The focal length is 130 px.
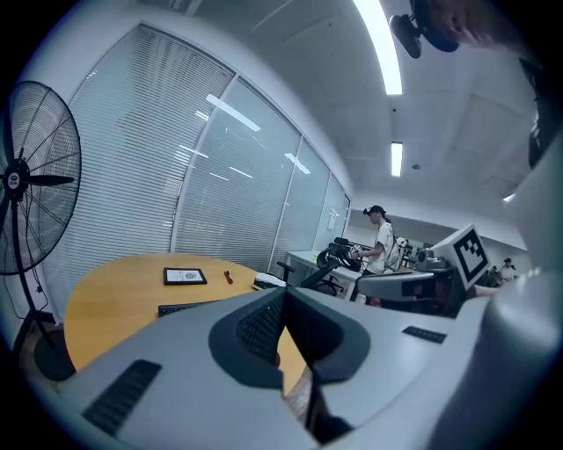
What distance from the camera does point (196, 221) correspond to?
911mm

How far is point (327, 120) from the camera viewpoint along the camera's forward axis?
75.63 inches

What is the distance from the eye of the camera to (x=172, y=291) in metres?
0.420

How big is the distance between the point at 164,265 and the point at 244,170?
3.139 feet

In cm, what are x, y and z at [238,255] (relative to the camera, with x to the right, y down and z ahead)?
(-43.3, 30.9, 125.3)

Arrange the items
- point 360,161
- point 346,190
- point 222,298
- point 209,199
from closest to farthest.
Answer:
point 222,298
point 209,199
point 360,161
point 346,190

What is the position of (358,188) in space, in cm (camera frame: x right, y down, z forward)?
(227.9, -107.6, 361.9)

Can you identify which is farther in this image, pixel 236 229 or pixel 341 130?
pixel 341 130

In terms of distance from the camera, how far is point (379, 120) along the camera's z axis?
5.032 ft

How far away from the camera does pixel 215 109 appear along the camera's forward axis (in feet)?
2.571

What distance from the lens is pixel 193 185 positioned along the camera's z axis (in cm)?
83.8

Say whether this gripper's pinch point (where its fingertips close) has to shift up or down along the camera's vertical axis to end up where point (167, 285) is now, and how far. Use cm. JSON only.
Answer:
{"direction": "down", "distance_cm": 21.2}

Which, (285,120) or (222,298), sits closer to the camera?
(222,298)

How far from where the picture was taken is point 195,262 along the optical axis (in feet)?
2.460

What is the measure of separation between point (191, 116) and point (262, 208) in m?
1.019

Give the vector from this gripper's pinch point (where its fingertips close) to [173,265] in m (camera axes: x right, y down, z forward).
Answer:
(-0.619, 0.182, 0.494)

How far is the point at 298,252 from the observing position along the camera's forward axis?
1922 mm

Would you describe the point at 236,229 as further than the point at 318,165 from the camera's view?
No

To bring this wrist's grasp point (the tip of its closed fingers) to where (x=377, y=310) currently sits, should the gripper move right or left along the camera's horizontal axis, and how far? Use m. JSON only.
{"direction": "right", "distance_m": 0.048}

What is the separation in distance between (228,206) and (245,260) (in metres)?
0.587

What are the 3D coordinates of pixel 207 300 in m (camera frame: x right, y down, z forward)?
(-0.311, 0.314, 0.459)

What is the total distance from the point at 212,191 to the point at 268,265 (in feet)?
3.546

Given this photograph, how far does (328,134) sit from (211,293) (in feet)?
9.011

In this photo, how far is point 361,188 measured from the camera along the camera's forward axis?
356.3 cm

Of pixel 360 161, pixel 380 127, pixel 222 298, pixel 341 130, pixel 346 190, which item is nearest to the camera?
pixel 222 298

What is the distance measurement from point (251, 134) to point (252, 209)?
2.365 ft

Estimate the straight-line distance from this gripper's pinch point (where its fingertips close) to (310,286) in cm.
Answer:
97.9
